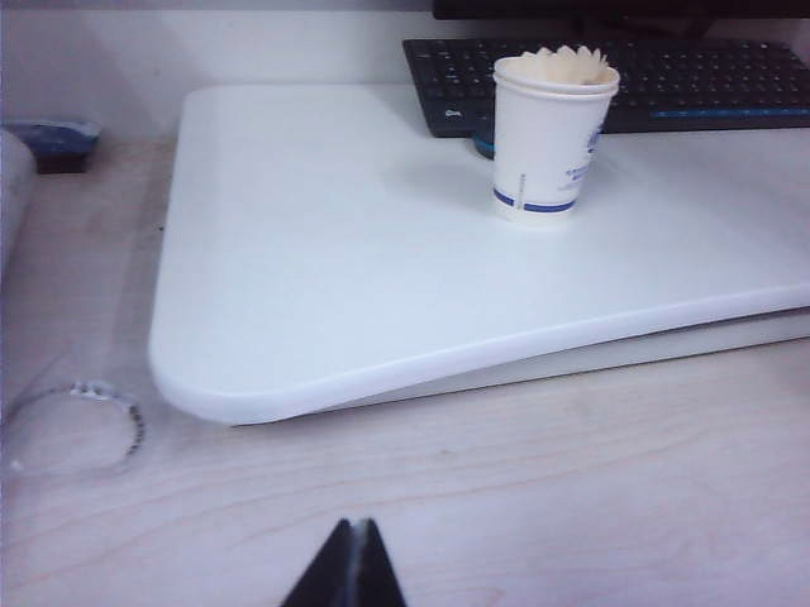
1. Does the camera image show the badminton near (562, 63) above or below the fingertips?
Above.
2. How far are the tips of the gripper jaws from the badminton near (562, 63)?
32.2 centimeters.
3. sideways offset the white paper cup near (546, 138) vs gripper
8.1 centimeters to the right.
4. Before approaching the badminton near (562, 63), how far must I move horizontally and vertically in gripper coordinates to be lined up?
9.3 centimeters to the right, then 3.9 centimeters up.
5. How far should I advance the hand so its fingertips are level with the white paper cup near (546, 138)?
26.8 centimeters.
